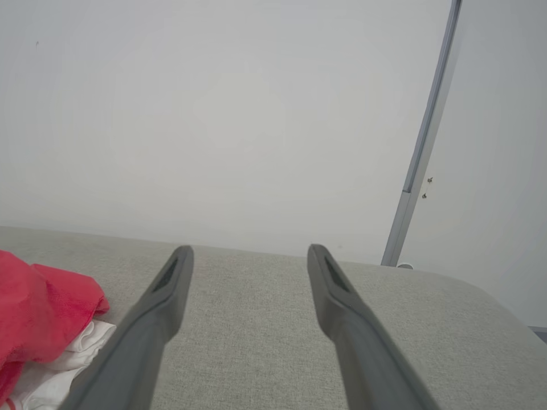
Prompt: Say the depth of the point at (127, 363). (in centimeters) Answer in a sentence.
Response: Along the camera's viewing axis, the point at (127, 363) is 6.1 cm out.

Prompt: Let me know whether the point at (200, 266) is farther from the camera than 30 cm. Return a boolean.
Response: True

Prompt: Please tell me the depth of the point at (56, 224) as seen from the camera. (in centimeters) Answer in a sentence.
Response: The point at (56, 224) is at a depth of 62.6 cm.

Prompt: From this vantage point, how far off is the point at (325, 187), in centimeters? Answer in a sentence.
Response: The point at (325, 187) has a depth from the camera of 62.6 cm.

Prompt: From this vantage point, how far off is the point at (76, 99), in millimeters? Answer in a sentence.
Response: In this image, the depth of the point at (76, 99) is roughly 539 mm.

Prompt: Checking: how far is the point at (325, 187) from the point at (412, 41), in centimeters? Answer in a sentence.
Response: Taking depth into account, the point at (325, 187) and the point at (412, 41) are 31.4 cm apart.

